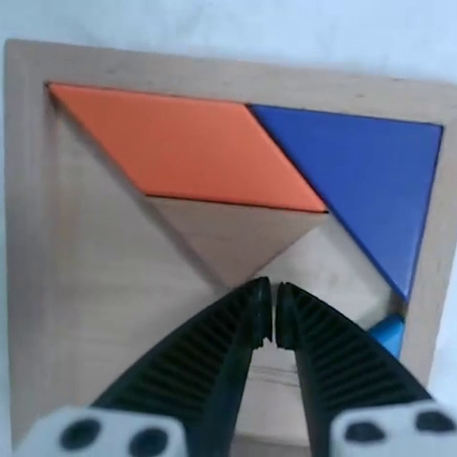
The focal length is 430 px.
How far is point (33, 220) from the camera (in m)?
0.12
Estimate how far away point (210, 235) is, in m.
0.12
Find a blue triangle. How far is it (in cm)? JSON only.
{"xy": [368, 166], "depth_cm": 11.5}
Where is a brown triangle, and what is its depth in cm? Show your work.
Location: (237, 238)
Edges: (229, 286), (237, 206)
Apparent span = √((237 - 229)² + (286 - 206)²) = 80 px
Actual span ≈ 2.5 cm
Distance = focal length · actual span / apparent span = 430 · 2.5 / 80 = 13.4 cm
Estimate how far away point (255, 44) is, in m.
0.11
